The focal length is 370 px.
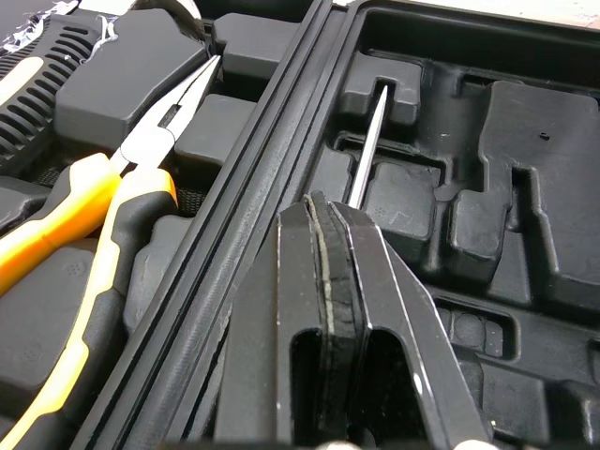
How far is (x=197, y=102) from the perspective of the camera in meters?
0.13

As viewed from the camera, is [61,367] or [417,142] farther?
[417,142]

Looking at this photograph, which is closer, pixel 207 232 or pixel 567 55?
pixel 207 232

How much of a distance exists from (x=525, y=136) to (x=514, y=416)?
91 millimetres

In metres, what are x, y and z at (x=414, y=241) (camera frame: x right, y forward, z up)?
(0.033, 0.107, -0.005)

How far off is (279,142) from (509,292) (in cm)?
8.4

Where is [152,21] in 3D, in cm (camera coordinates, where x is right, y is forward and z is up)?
(-6.2, 15.5, 8.7)

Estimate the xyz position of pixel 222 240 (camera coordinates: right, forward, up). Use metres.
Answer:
(-0.021, 0.099, -0.004)

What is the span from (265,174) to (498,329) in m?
0.08

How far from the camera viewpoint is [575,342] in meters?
0.10

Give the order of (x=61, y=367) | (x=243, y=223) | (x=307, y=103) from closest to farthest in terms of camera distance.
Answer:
(x=61, y=367) < (x=243, y=223) < (x=307, y=103)

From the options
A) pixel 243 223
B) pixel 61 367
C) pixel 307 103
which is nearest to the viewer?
pixel 61 367

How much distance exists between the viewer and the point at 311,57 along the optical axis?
143 mm

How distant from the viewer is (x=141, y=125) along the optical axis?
12.6 centimetres

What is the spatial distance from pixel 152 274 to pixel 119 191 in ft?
0.10

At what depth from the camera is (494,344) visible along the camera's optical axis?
0.349 ft

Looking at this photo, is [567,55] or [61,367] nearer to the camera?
[61,367]

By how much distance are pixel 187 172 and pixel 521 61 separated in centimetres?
14.9

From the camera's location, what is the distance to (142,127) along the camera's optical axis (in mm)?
125

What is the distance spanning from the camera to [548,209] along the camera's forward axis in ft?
0.37

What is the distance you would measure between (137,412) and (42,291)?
0.04 meters

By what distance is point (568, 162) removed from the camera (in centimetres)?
12.2

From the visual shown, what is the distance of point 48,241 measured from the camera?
0.341 ft
